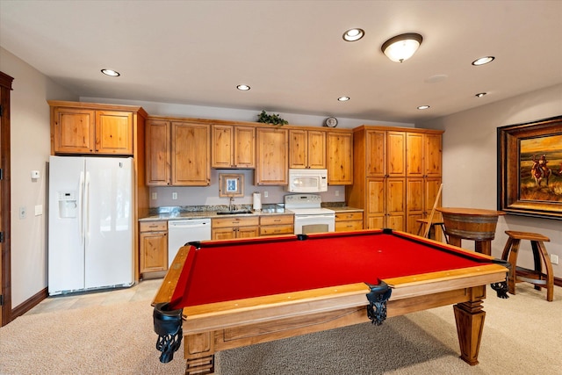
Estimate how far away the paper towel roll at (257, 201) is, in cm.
412.9
